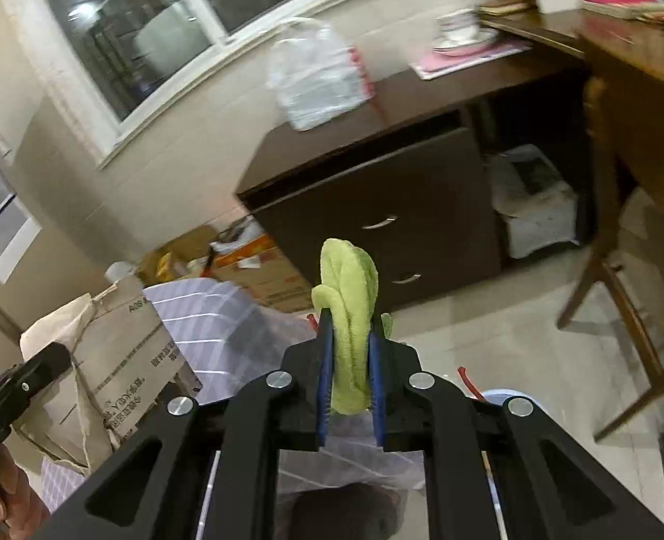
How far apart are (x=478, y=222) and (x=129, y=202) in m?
1.499

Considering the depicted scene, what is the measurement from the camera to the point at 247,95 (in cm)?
96.0

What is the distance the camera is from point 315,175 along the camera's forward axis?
2.390 feet

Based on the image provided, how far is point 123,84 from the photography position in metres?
1.045

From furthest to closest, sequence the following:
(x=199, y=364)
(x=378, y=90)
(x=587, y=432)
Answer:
(x=378, y=90) > (x=587, y=432) > (x=199, y=364)

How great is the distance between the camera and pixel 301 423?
0.230 ft

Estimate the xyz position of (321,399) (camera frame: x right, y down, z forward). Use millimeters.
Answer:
(-3, 33, 77)

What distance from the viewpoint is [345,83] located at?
0.735 metres

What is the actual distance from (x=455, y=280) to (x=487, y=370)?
30.3cm

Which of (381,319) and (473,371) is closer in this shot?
(381,319)

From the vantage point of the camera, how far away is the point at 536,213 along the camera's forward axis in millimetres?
777

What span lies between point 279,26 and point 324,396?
1042 mm

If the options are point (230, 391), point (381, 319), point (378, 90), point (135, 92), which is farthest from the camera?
point (135, 92)

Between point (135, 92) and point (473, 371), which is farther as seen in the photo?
point (135, 92)

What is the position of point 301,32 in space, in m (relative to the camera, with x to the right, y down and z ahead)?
(-0.100, -0.689, 0.751)

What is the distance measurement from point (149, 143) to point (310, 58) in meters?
0.826

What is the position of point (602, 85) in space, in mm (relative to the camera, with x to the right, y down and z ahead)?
(337, -221, 241)

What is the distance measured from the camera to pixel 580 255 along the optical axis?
0.843 metres

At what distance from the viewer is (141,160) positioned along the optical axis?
1.158m

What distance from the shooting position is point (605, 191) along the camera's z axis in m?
0.370

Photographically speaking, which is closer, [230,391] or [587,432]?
[230,391]

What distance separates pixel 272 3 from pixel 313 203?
2.468 ft

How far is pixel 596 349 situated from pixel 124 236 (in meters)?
2.100
